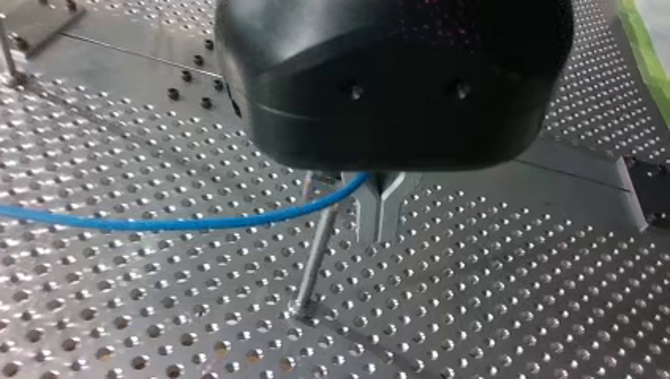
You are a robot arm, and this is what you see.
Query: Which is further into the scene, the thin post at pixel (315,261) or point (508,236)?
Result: Probably point (508,236).
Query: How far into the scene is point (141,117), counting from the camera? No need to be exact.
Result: 16 inches or so.
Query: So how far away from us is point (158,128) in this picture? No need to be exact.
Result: That's 16 inches.
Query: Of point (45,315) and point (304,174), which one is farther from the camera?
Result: The farther one is point (304,174).
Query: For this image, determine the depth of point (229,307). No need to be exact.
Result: Roughly 12 inches.
